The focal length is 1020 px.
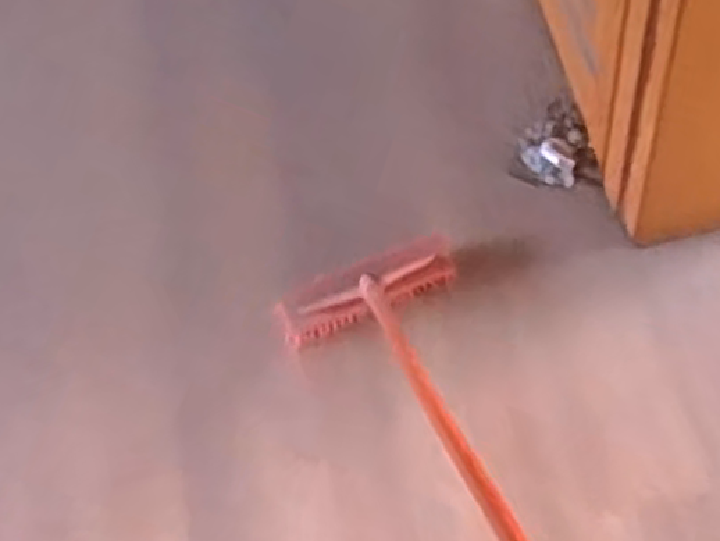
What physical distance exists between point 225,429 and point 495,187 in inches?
20.62

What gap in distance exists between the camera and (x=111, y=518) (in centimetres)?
141.8

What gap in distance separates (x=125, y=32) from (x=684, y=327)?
105.0 centimetres

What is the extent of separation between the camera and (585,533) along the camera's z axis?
1.337 meters

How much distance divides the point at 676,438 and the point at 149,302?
0.768 m

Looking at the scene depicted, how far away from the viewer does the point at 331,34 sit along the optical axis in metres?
1.699

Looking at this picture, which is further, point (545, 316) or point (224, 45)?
point (224, 45)

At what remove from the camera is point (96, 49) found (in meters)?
1.746

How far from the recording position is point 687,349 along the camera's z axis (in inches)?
53.72

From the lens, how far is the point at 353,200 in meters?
1.500

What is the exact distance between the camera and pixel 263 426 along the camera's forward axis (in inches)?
55.65

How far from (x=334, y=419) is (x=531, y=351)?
288mm

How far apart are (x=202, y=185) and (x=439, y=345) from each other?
1.454ft

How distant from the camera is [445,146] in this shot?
1566mm

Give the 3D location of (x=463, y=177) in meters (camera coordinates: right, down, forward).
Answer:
(0.161, -0.144, 1.544)

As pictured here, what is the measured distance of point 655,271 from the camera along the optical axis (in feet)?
4.703

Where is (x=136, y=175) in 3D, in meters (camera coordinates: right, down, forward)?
(-0.338, -0.149, 1.606)

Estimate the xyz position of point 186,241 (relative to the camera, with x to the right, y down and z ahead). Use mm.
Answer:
(-251, -46, 1541)

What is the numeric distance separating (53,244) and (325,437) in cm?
52.4
